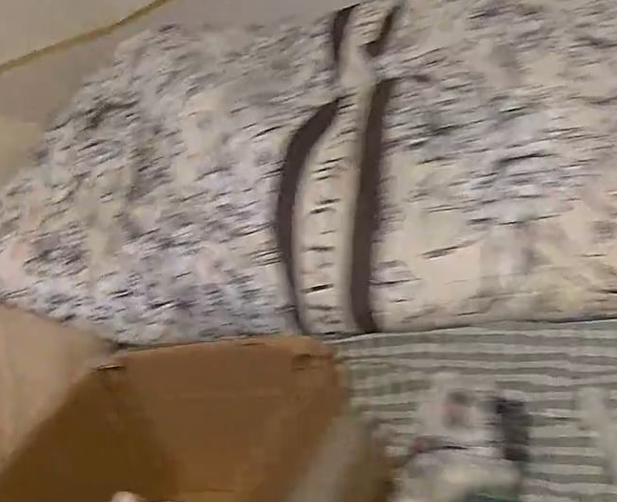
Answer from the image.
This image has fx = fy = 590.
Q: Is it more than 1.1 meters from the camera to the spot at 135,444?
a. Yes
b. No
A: b. No
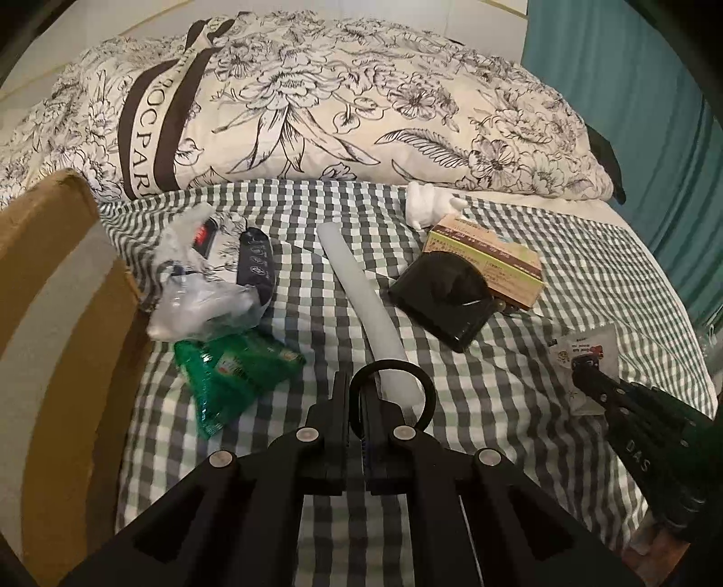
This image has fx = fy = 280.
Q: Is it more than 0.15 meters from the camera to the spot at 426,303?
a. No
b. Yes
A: b. Yes
